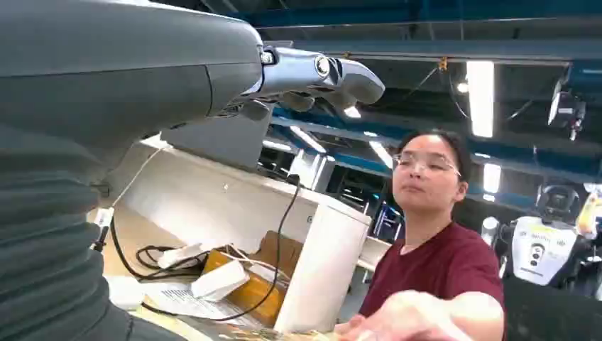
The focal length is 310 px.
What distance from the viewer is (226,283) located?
1.846 ft
